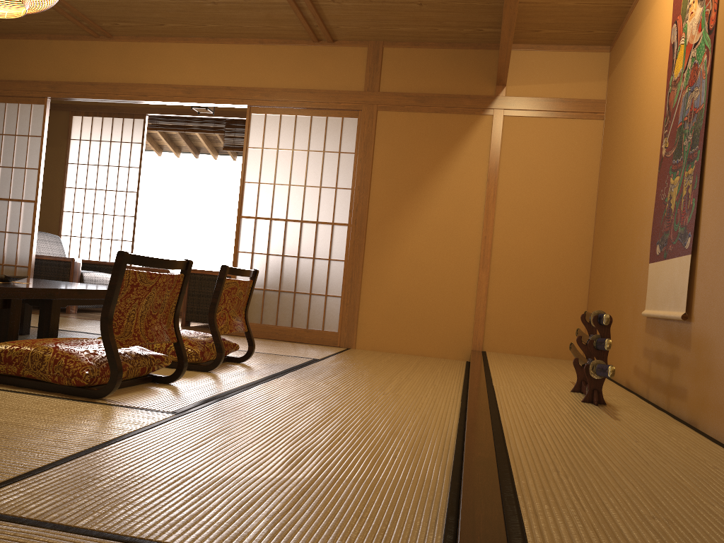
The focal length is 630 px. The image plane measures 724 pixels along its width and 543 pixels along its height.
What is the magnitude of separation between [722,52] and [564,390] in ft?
5.16

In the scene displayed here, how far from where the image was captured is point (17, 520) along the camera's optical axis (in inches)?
45.7

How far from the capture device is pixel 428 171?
4.99 meters

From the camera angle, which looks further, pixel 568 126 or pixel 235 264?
pixel 235 264

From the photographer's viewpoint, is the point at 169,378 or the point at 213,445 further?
the point at 169,378

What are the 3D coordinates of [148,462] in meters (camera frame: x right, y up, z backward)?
(-0.54, -0.45, -1.59)

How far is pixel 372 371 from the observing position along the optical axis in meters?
3.76

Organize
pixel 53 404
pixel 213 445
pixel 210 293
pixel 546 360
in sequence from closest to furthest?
pixel 213 445 < pixel 53 404 < pixel 546 360 < pixel 210 293

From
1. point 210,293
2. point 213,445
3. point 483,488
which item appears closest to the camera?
point 483,488

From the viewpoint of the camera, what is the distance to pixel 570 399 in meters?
2.74

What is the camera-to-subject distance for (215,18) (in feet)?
16.2

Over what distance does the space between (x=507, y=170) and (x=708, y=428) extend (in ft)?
9.94

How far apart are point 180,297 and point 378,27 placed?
10.1 feet

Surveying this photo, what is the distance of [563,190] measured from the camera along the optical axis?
189 inches

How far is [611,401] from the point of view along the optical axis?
279 centimetres

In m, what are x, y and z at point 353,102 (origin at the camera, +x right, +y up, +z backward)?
(-0.07, 1.47, -5.10)

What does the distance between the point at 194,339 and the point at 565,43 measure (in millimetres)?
3568

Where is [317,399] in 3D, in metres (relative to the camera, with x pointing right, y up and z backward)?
(-0.19, -0.49, -2.67)

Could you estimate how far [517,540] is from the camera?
1.05 m

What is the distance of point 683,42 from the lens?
289cm

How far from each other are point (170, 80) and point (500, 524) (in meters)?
5.17

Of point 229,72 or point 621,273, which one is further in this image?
point 229,72

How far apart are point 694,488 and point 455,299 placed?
137 inches
